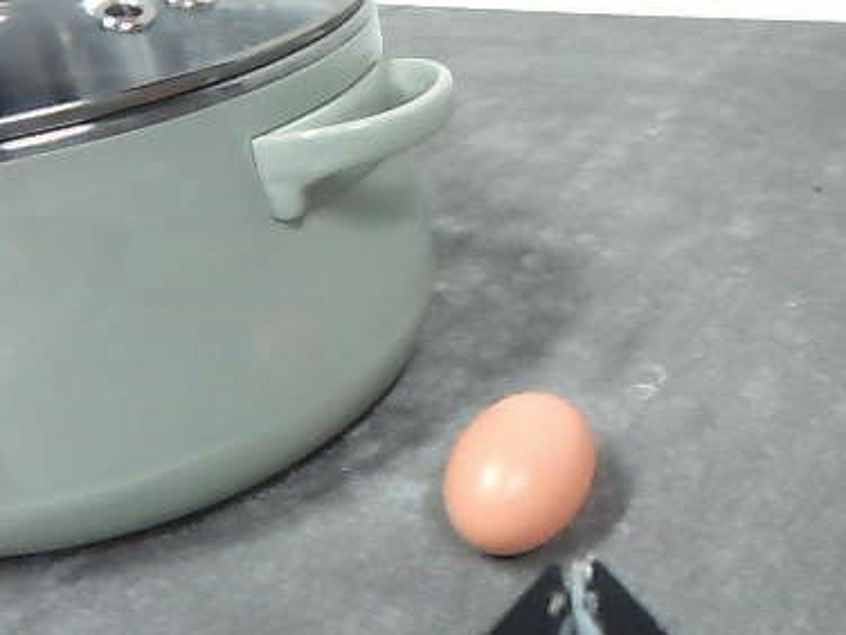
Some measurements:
In the real world, how wide is the egg seen at column 518, row 471? Use cm.
5.3 cm.
